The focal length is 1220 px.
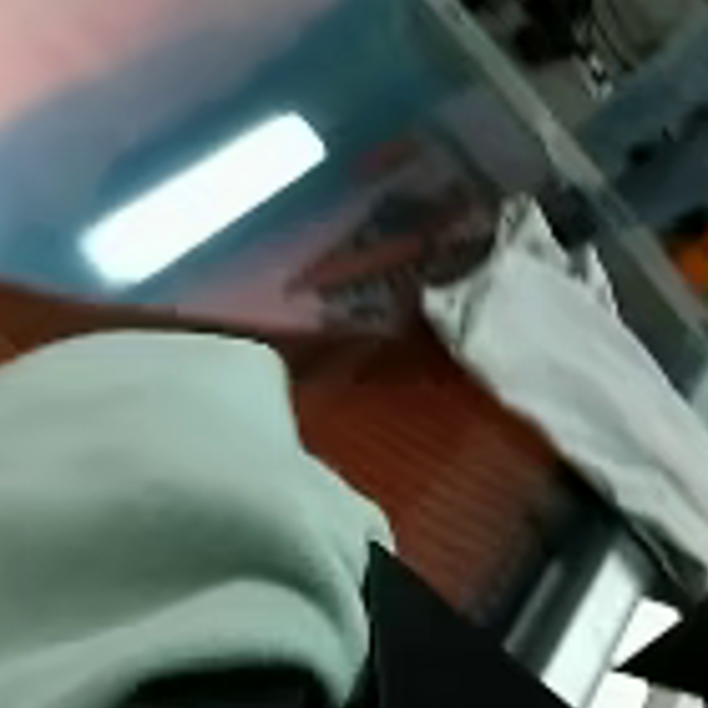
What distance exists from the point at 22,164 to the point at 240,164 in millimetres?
165

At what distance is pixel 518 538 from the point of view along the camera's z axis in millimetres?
802

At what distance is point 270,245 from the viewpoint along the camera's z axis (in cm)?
77.2

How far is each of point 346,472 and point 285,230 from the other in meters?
0.17

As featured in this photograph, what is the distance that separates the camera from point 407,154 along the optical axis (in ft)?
3.05

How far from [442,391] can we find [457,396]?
0.047ft

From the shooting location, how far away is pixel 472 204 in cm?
95.9

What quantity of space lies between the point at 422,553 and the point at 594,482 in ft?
0.63

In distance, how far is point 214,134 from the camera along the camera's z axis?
79.0cm

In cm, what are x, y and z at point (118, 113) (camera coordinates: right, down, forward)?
(-14.2, -14.5, 73.9)

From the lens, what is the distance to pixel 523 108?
1.09 metres

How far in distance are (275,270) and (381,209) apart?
140mm

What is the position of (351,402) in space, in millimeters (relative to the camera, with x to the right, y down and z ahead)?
(-2, 30, 754)

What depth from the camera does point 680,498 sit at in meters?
0.92

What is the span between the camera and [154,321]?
0.68m

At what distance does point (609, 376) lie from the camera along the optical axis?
907 millimetres

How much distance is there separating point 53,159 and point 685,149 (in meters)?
2.05

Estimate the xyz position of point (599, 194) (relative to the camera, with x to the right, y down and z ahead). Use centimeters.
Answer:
(22.2, -14.4, 111.1)
